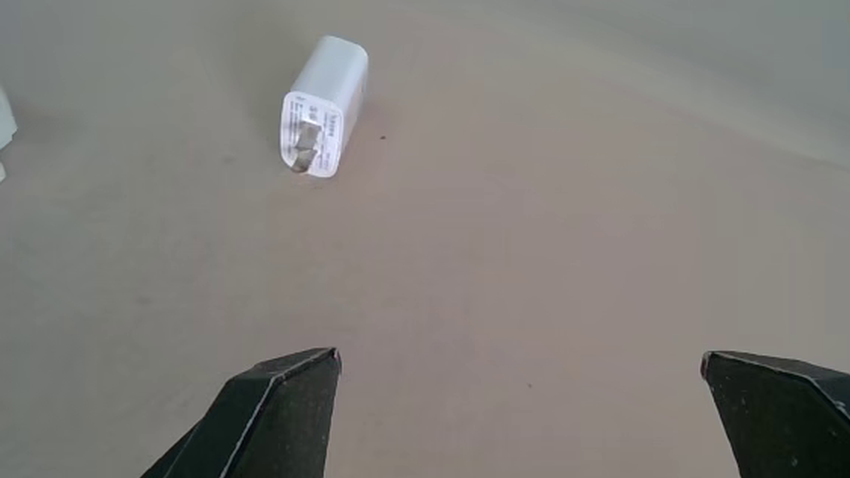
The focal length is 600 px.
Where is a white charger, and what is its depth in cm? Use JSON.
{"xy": [324, 99], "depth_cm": 24.2}
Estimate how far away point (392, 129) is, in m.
0.295
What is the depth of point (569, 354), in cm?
24.8
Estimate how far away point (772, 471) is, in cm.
8.3
